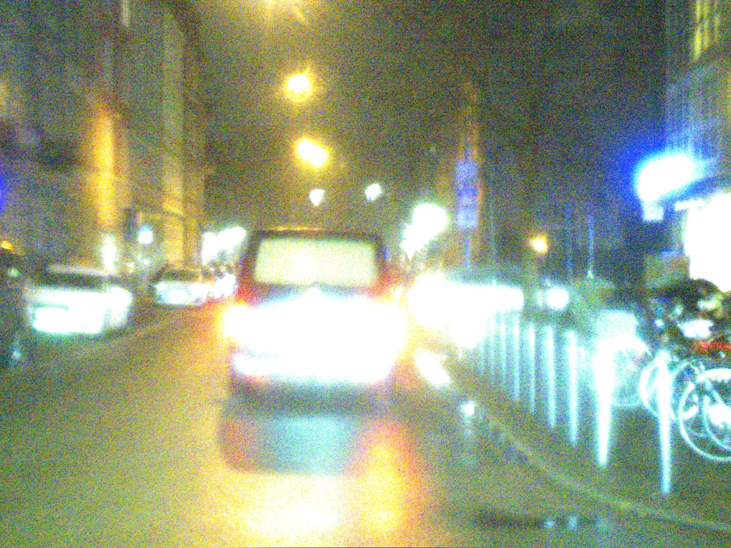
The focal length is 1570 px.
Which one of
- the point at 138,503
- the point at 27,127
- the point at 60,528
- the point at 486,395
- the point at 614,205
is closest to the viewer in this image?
the point at 60,528

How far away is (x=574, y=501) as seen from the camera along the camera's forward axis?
10.3 m

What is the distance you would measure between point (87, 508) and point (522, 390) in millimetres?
10413

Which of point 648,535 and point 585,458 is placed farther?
point 585,458

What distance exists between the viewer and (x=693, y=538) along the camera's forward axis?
916cm

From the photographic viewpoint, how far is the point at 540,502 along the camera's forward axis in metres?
10.3

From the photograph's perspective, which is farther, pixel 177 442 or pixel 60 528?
pixel 177 442

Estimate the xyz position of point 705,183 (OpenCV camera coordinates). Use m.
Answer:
(9.20, -2.44, 42.53)

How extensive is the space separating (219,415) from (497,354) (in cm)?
844

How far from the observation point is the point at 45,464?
12.2 metres

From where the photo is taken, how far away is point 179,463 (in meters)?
11.9

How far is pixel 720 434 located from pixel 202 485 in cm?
388

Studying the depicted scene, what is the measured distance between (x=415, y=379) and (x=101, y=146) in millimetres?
46008

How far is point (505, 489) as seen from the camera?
10.9 meters

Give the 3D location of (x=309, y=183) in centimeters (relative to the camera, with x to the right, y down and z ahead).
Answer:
(-58, -94, 1638)

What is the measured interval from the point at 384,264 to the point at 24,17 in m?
31.7

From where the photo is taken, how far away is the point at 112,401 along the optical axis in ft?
56.4

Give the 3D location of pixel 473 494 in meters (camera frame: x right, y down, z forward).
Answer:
(0.75, 1.52, 10.84)

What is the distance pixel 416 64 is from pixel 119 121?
35.4 metres

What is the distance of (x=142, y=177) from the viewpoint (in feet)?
234

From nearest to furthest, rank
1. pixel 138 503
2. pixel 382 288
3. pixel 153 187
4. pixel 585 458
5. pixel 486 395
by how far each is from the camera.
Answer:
pixel 138 503 → pixel 585 458 → pixel 382 288 → pixel 486 395 → pixel 153 187

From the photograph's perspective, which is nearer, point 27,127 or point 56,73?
point 27,127

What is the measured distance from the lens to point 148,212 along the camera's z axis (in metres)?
71.4
